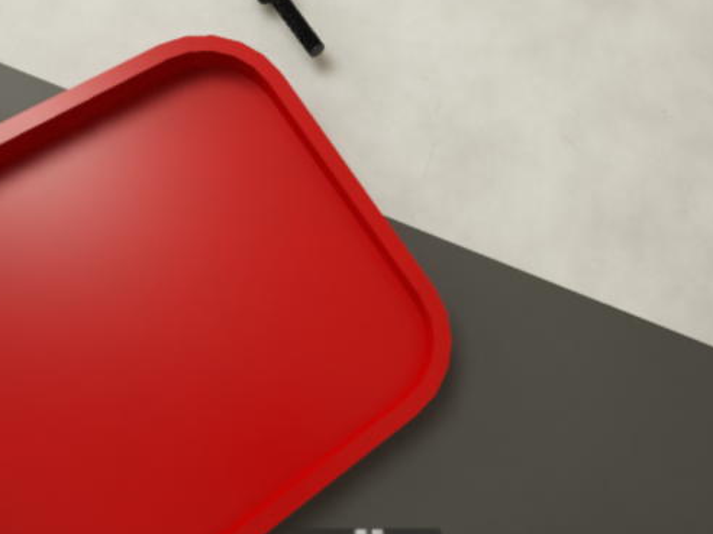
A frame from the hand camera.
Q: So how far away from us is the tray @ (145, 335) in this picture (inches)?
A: Approximately 8.3 inches.
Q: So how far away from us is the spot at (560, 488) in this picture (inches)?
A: Approximately 8.9 inches.
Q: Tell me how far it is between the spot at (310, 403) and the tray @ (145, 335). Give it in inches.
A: Approximately 2.6 inches.
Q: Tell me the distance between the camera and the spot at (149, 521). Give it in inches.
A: Approximately 7.8 inches.
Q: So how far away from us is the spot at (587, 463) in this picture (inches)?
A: Approximately 9.0 inches.
